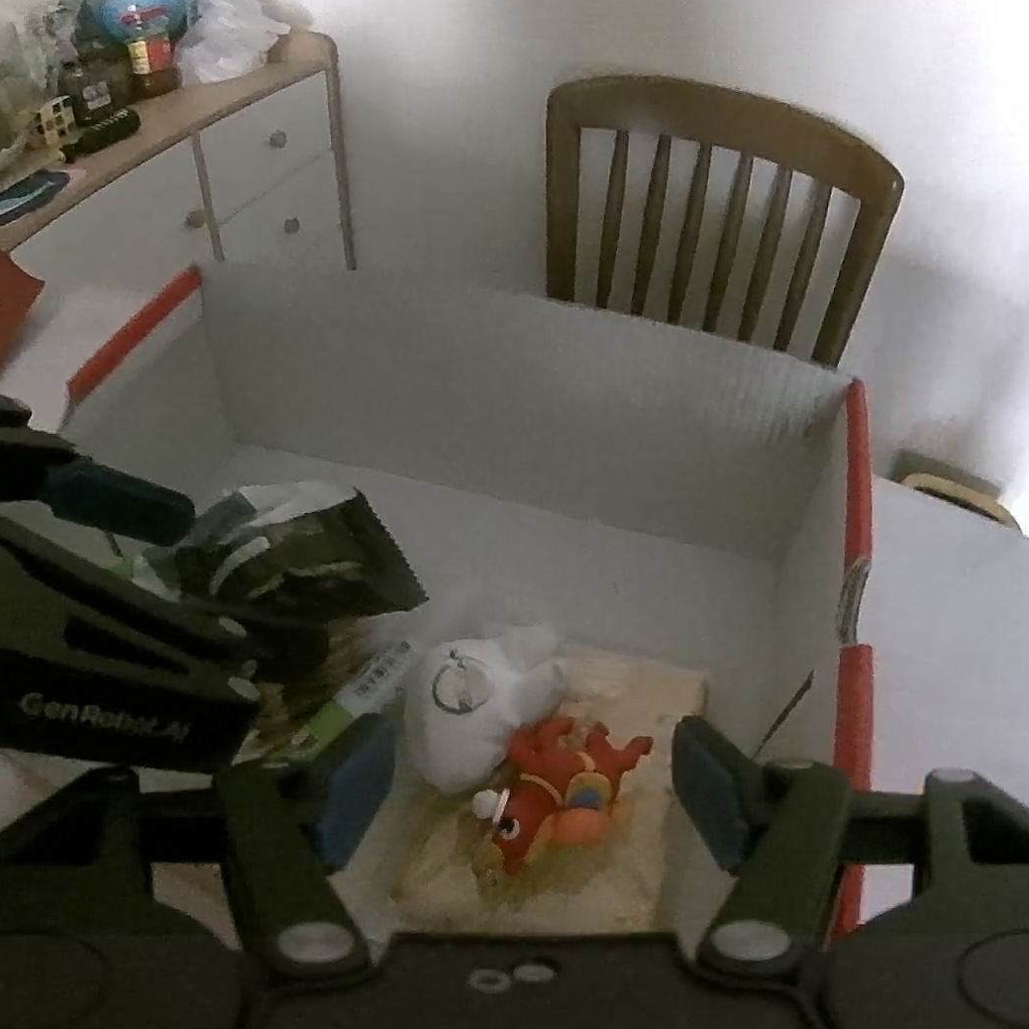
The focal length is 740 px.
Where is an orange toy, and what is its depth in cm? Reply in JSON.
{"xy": [560, 799], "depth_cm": 19.6}
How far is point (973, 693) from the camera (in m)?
0.28
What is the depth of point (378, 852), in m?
0.23
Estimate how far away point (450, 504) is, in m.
0.33
